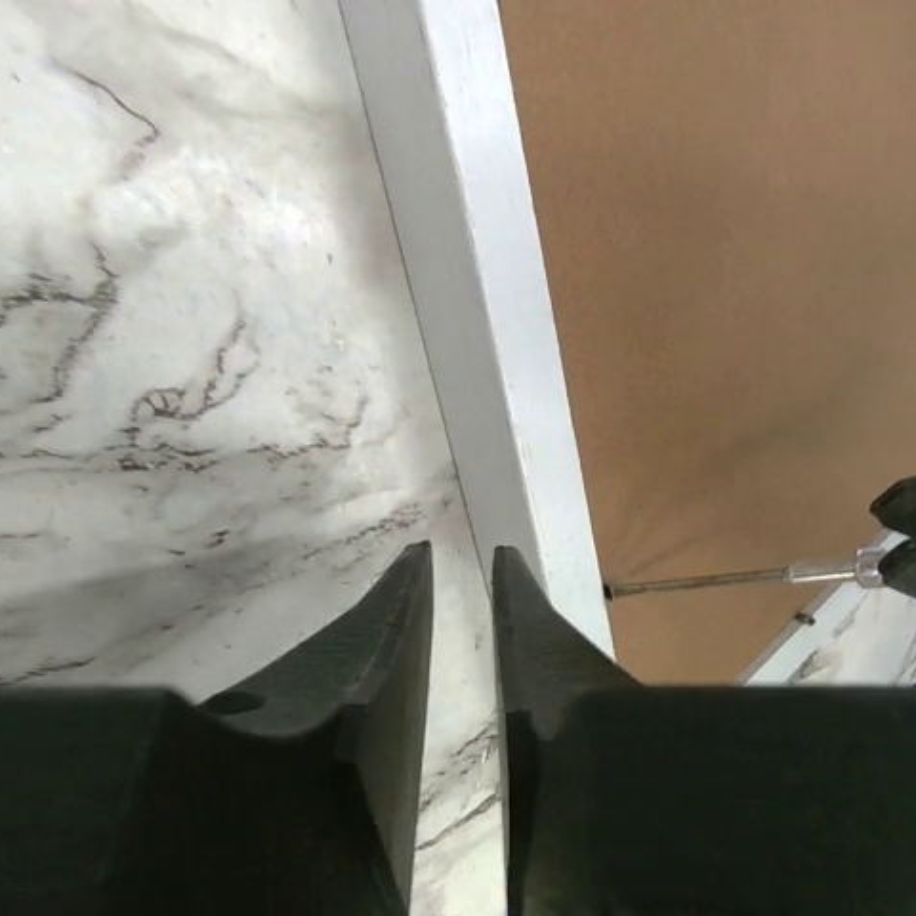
(1) How far are the fingers' ends from the screwdriver @ [861, 571]?
A) 3.7 in
B) 7.2 in
C) 1.9 in
Solution: A)
(2) left/right distance from the fingertips to the brown board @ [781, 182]
A) left 3.6 in
B) right 3.6 in
Solution: B)
(3) How far forward of the tool tip is the brown board, along the tool axis?
A) 4.9 in
B) 2.7 in
C) 1.5 in
Solution: A)
